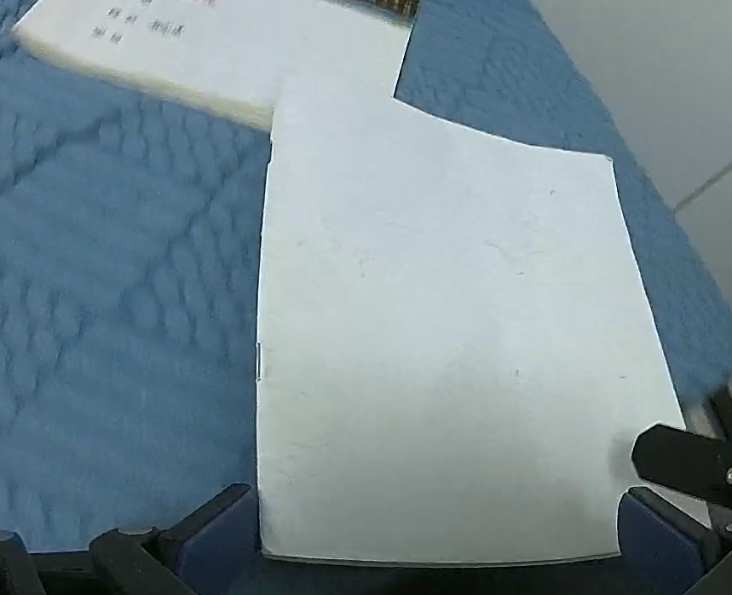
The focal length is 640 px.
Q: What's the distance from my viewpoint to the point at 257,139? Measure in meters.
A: 0.256
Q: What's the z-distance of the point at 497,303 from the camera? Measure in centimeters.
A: 22.6
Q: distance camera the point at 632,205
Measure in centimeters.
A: 31.3
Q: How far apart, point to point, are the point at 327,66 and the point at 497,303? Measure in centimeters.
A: 14.3
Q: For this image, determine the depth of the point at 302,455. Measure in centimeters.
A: 17.5
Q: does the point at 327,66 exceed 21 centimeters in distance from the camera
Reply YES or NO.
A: YES.
